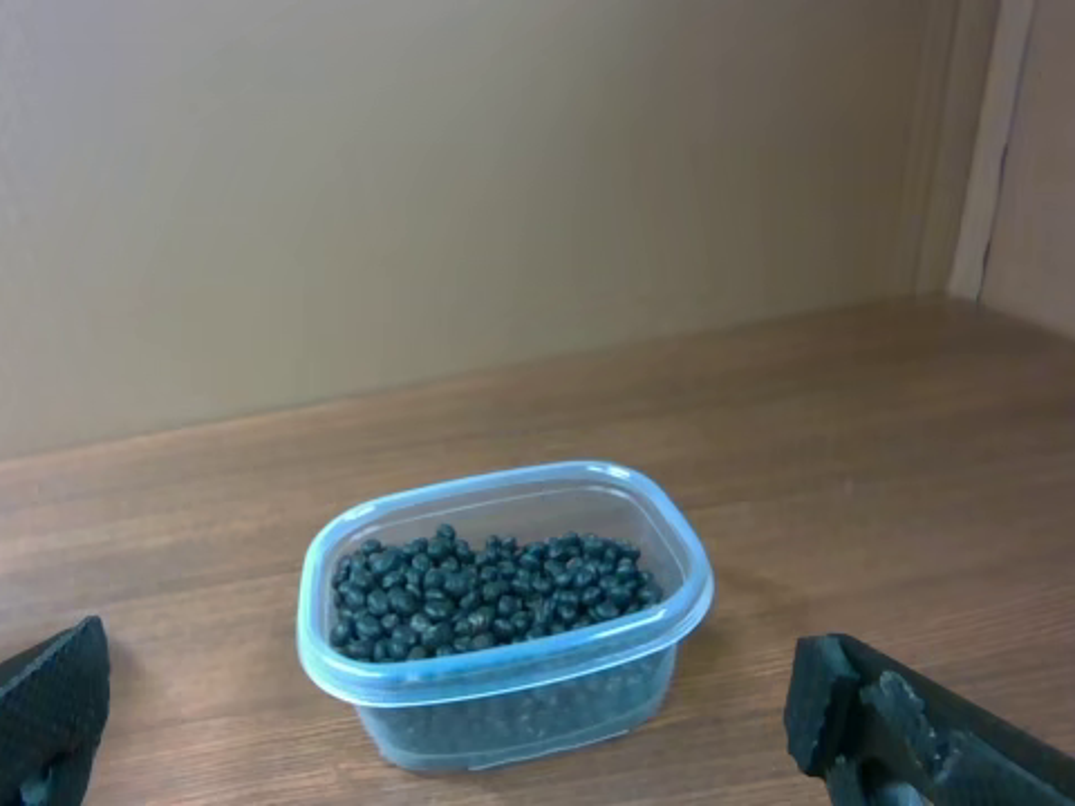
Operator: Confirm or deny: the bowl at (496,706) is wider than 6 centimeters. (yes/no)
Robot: yes
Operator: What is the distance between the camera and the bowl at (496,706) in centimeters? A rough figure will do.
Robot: Roughly 26 centimeters from the viewpoint.
